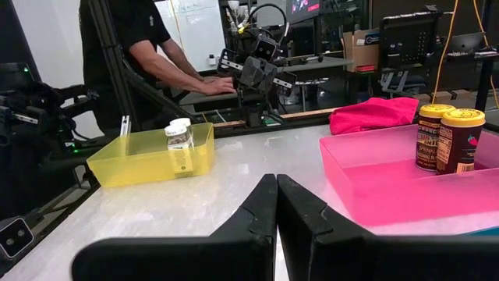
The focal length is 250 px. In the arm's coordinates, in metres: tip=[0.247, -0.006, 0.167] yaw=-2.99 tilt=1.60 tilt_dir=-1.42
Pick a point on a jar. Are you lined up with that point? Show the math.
Jar: pixel (432, 112)
Spot straight below the gripper: below the picture
Error right in the picture ≈ 0.272 m
Error up in the picture ≈ 0.301 m
Picture right, in the arm's axes = (cos(yaw), sin(yaw)) = (cos(-2.99), sin(-2.99)) = (-0.989, -0.151)
Picture up, in the arm's axes = (-sin(yaw), cos(yaw)) = (0.151, -0.989)
Move = error right × picture right + error up × picture up = 0.272 × (-0.989, -0.151) + 0.301 × (0.151, -0.989) = (-0.224, -0.339) m
Target = tip + move = (0.247, -0.006) + (-0.224, -0.339) = (0.023, -0.345) m
Distance to move = √((-0.224)² + (-0.339)²) = 0.406 m
Lined up (within 0.02 m)? 0.406 ≥ 0.02, so no
